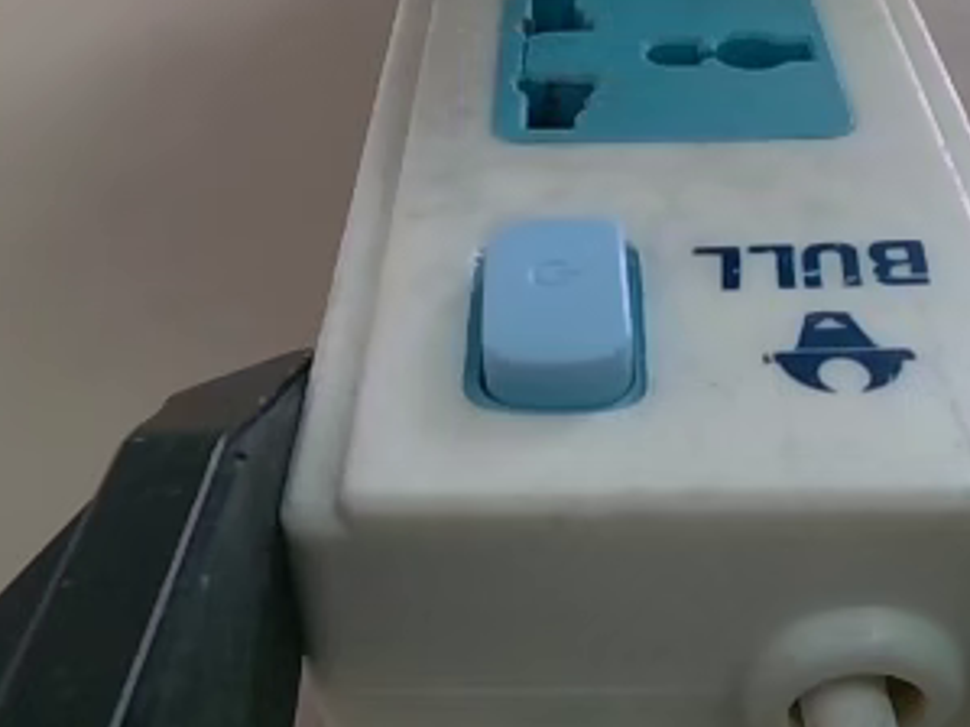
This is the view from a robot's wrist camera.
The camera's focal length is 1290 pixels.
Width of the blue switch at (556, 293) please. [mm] 11 millimetres
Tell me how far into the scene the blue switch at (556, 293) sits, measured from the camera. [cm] 9.2 centimetres
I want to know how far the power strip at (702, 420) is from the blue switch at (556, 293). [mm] 14 millimetres
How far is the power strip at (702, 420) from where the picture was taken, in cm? 8.8 centimetres
